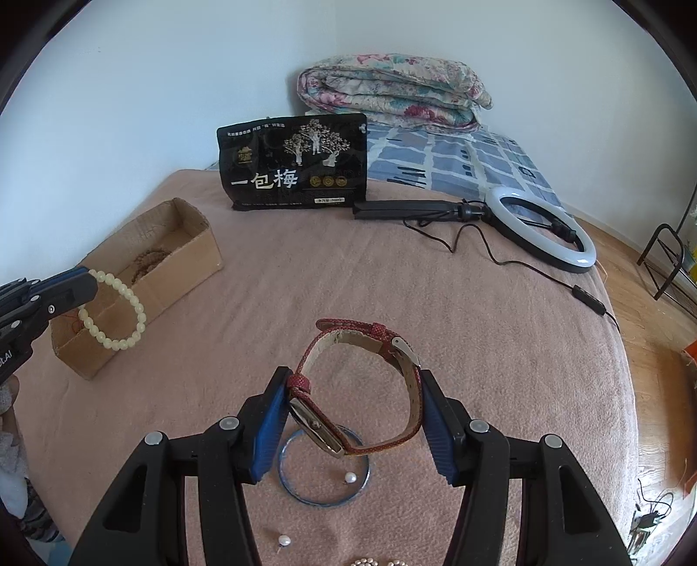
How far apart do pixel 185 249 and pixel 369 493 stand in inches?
11.66

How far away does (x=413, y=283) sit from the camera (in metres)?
0.303

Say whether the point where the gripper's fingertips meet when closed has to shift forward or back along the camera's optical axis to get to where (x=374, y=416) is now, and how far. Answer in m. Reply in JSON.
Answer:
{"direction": "forward", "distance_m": 0.075}

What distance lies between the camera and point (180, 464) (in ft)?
0.197

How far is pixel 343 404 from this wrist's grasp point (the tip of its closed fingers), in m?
0.096

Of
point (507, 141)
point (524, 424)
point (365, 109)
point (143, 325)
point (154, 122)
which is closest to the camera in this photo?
point (524, 424)

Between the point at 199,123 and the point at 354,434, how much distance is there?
0.822 m

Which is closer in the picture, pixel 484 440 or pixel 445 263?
pixel 484 440

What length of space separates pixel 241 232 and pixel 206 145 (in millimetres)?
495

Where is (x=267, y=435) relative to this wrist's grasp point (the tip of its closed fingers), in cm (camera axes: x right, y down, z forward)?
(-2.9, 0.8, -5.1)

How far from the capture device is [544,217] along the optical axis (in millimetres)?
439

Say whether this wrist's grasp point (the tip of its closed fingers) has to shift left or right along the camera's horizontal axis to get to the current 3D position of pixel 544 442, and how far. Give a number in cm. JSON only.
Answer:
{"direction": "right", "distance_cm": 6.2}

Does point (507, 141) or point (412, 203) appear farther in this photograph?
point (507, 141)

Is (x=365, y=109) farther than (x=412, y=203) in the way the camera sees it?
Yes

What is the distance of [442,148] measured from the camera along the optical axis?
2.351 feet

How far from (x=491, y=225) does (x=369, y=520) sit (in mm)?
441

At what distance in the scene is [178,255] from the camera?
0.250 metres

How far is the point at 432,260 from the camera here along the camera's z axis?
0.331 metres

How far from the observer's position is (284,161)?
0.362m

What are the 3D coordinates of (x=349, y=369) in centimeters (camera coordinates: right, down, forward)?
(-0.1, 6.0, 23.3)

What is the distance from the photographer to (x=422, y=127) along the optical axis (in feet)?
2.769

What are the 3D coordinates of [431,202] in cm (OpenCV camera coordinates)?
(12.4, -15.2, 37.7)

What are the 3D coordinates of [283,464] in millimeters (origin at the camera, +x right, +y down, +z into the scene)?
(-52, 126, 177)

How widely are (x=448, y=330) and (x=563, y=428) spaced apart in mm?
167

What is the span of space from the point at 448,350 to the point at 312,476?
16.7 centimetres

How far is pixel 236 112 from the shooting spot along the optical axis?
25.59 inches

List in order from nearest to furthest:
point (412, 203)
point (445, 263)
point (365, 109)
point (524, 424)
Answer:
point (524, 424) → point (445, 263) → point (412, 203) → point (365, 109)
